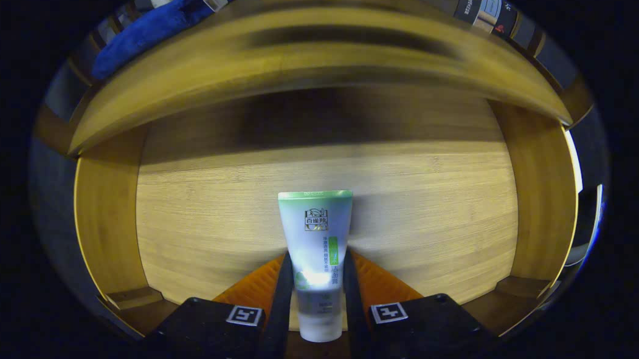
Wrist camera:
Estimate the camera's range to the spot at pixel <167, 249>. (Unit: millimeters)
163
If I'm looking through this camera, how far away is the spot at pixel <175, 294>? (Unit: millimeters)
158
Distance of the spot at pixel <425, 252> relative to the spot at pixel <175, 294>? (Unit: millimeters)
299
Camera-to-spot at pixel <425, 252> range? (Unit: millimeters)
161
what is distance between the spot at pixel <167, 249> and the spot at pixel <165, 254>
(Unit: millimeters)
10
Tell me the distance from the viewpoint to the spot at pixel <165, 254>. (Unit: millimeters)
162
